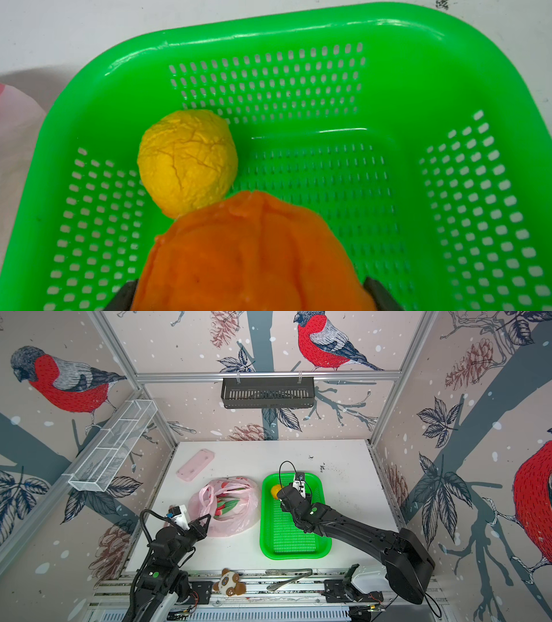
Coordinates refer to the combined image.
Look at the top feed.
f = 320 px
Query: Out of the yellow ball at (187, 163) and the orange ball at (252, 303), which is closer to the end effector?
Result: the orange ball
